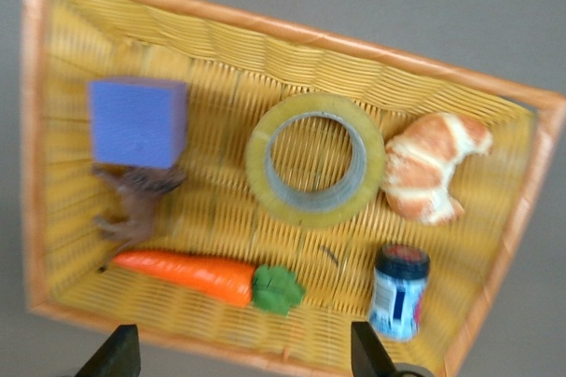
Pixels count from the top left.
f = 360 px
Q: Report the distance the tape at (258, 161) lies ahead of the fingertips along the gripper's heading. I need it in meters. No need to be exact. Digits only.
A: 0.13
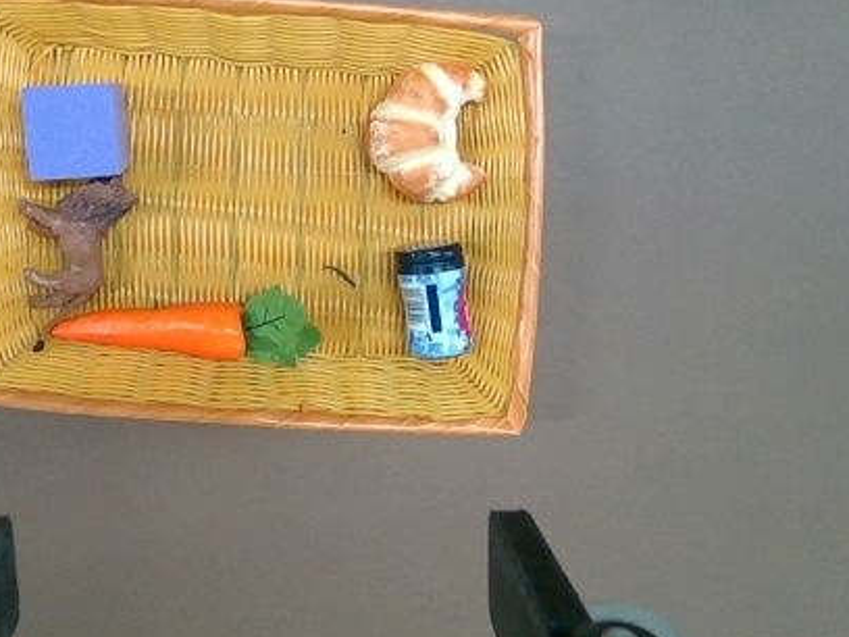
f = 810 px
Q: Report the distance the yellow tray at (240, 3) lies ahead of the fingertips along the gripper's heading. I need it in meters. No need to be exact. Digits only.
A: 0.37
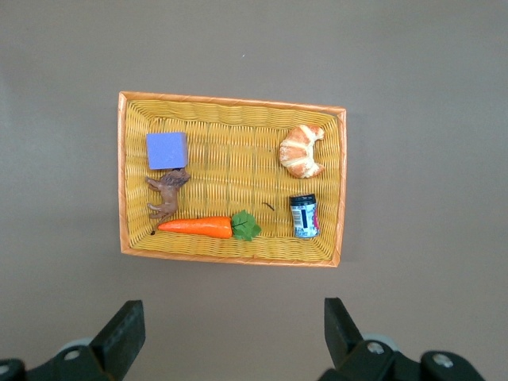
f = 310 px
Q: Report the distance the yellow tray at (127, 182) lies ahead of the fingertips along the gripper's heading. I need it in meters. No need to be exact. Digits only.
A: 0.37
